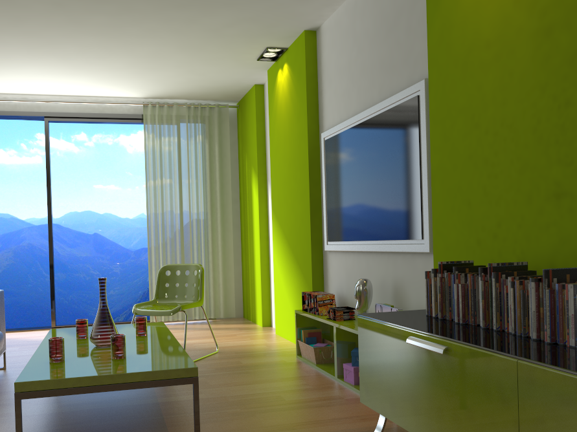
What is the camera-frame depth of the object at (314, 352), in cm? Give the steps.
Opposite edges: (300, 351), (333, 351)
Real size parallel to the image plane ≈ 25.4 cm
Size in pixels = 333 - 300 = 33 px
Focal length ≈ 570 px
Distance from the camera = focal length * real size / size in pixels = 570 * 25.4 / 33 = 438.7 cm
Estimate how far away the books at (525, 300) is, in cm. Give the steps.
Opposite edges: (524, 271), (525, 337)
Real size parallel to the image plane ≈ 23.2 cm
Size in pixels = sqrt((525 - 524)^2 + (337 - 271)^2) = 66 px
Distance from the camera = focal length * real size / size in pixels = 570 * 23.2 / 66 = 200.4 cm
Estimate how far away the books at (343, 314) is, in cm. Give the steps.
Opposite edges: (327, 314), (354, 312)
Real size parallel to the image plane ≈ 18.8 cm
Size in pixels = sqrt((354 - 327)^2 + (314 - 312)^2) = 27 px
Distance from the camera = focal length * real size / size in pixels = 570 * 18.8 / 27 = 396.9 cm
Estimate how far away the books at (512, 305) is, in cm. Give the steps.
Opposite edges: (516, 265), (516, 335)
Real size parallel to the image plane ≈ 25.4 cm
Size in pixels = 335 - 265 = 70 px
Distance from the camera = focal length * real size / size in pixels = 570 * 25.4 / 70 = 206.8 cm
